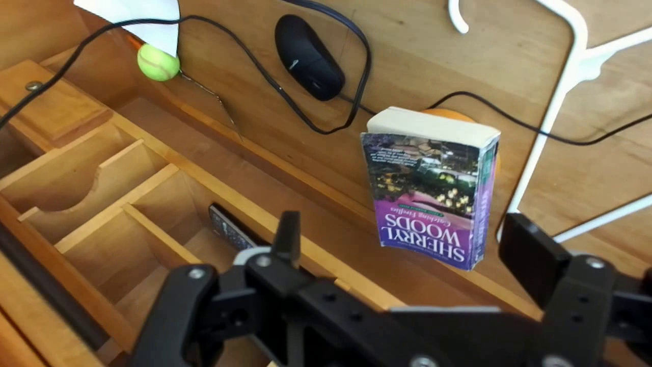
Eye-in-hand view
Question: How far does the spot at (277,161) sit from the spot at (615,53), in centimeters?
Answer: ~46.7 centimeters

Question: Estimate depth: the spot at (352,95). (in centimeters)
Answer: I'd say 43.9 centimeters.

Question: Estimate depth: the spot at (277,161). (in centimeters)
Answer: It's about 62.7 centimeters away.

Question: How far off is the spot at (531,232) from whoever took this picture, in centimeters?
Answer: I'd estimate 13.7 centimeters.

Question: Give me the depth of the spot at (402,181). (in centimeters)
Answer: It's roughly 35.6 centimeters from the lens.

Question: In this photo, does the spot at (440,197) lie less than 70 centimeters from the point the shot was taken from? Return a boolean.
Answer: True

